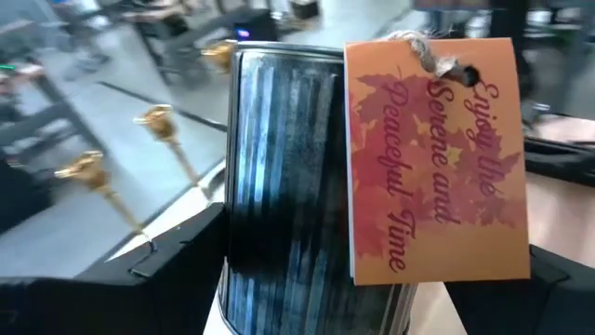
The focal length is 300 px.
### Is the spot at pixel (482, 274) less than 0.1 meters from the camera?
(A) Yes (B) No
(A)

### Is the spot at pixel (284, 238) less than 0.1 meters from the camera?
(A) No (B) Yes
(B)

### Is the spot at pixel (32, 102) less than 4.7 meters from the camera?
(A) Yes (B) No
(A)

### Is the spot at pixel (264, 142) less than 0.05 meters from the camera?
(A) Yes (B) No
(B)

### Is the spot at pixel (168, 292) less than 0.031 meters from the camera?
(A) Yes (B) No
(B)

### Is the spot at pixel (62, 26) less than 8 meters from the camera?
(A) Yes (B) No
(A)

